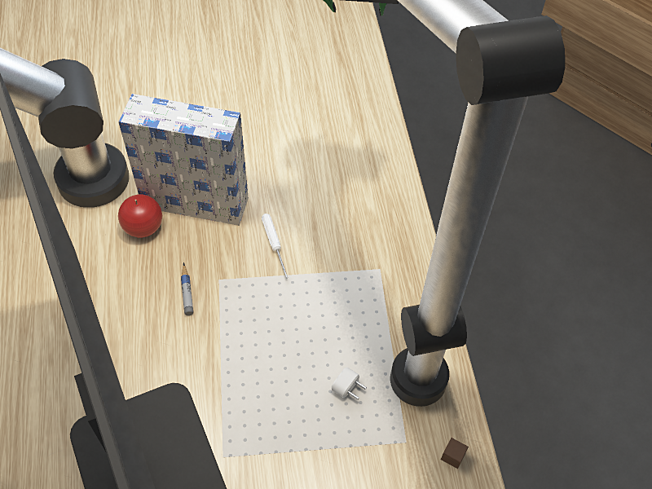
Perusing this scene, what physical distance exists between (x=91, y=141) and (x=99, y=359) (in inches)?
21.18

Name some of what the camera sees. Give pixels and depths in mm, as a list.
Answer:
- charger (346, 383): 1141 mm
- box (187, 157): 1193 mm

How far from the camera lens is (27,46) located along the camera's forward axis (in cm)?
153.0

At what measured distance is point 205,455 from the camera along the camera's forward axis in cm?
109.2

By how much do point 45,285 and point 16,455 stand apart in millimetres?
267

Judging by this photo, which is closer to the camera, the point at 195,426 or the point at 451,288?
the point at 451,288

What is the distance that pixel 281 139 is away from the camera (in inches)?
55.77

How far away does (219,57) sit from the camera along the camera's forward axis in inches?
60.04

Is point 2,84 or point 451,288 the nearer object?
point 2,84

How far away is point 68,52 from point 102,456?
2.615 ft

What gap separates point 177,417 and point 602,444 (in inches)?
48.34

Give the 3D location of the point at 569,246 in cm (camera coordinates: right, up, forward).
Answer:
(67.8, -0.6, 227.1)

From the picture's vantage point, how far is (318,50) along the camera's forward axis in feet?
5.06

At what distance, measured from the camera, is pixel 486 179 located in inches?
29.31

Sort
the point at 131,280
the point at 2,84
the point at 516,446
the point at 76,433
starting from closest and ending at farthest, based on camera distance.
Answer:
the point at 2,84 → the point at 76,433 → the point at 131,280 → the point at 516,446

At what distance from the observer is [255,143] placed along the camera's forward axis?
1.41 m

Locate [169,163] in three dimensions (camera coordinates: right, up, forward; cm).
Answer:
(-23.4, 12.1, 121.3)

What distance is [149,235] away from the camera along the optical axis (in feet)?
4.20
